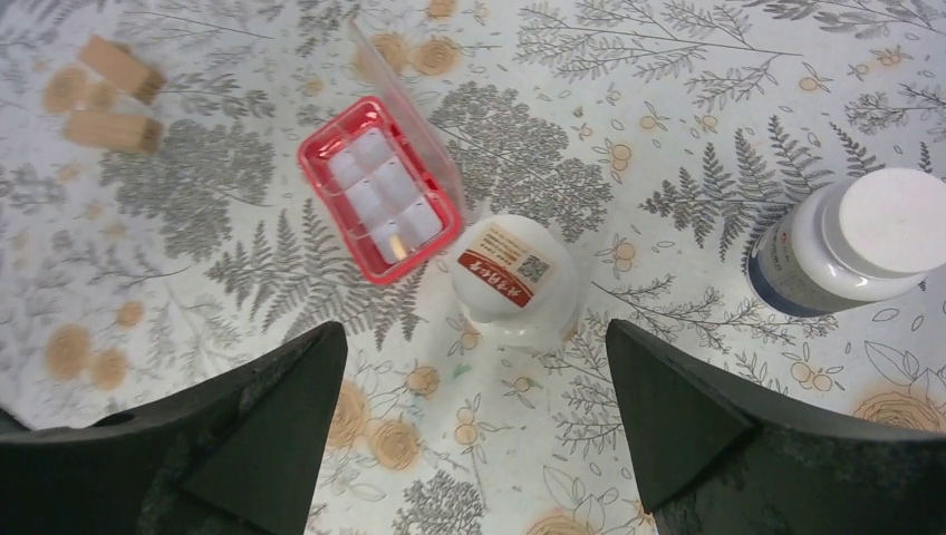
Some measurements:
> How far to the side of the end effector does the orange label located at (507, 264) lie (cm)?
Right 1.1 cm.
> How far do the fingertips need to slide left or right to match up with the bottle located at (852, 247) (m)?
Right 0.133 m.
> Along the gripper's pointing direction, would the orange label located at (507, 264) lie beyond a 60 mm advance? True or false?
False.
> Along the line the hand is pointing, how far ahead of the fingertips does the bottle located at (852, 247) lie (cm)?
3.3 cm.
